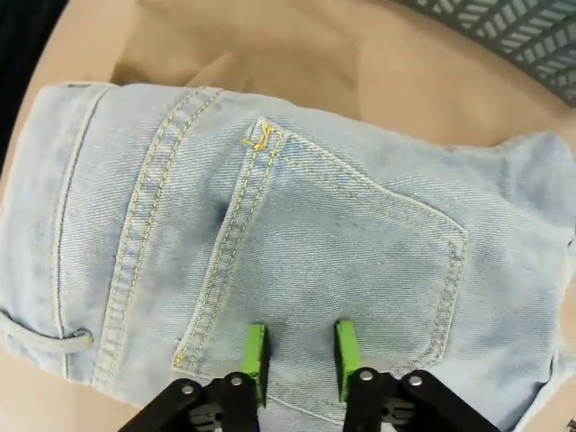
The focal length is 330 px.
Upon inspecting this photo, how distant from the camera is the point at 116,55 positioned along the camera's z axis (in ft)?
0.550

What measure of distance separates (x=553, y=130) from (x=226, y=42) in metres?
0.246

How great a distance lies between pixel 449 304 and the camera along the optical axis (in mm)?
140

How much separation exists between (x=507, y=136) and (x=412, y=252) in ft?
0.417

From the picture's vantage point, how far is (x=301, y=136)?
0.435ft

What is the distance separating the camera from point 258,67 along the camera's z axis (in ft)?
0.559

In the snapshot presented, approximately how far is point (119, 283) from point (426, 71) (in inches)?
8.15

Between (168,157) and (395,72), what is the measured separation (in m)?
0.140

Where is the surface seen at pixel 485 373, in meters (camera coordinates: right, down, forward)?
(0.109, 0.084, 0.142)

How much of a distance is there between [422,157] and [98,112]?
153mm

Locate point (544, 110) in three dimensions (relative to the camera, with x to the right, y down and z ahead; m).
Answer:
(0.199, -0.085, 0.185)

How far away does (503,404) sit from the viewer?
0.141 m

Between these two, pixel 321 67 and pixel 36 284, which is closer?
pixel 36 284

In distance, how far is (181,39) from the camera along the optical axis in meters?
0.168

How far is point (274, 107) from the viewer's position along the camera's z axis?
0.443ft

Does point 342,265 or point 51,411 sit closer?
point 342,265

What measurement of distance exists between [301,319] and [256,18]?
165 millimetres

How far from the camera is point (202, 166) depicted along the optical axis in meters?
0.128

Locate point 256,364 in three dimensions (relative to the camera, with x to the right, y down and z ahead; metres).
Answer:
(-0.010, 0.051, 0.107)

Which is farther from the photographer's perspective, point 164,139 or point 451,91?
point 451,91

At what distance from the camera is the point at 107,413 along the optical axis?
0.639ft
